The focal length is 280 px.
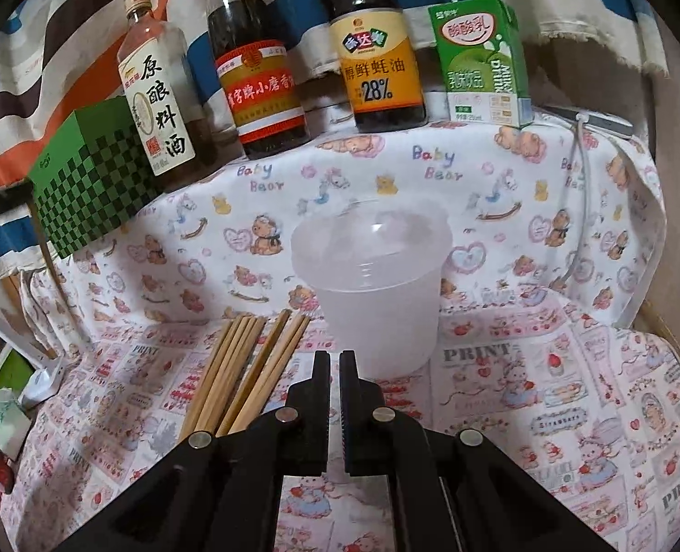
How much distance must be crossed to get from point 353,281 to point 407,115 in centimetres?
14.1

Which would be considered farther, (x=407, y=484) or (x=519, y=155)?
(x=519, y=155)

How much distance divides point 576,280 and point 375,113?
0.811 feet

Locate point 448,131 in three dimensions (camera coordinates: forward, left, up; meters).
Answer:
(0.174, -0.078, 0.105)

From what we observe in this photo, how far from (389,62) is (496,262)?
7.51 inches

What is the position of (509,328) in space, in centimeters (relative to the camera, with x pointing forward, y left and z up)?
(20.0, -14.1, -4.2)

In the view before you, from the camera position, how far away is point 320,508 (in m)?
0.121

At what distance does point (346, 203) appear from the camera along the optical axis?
213 millimetres

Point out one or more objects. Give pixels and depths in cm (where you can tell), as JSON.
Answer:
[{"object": "clear cup", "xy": [376, 298]}, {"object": "desk", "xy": [541, 367], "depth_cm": 16.1}]

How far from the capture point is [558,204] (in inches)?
7.37

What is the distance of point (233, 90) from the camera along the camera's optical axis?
18.6 cm

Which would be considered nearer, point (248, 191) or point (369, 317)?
point (369, 317)

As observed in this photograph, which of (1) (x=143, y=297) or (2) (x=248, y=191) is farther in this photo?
(1) (x=143, y=297)

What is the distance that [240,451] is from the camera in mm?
61

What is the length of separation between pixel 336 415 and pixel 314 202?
159mm

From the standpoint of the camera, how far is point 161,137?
8.21 inches

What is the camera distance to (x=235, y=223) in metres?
0.228

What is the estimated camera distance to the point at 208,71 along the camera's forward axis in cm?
20.0
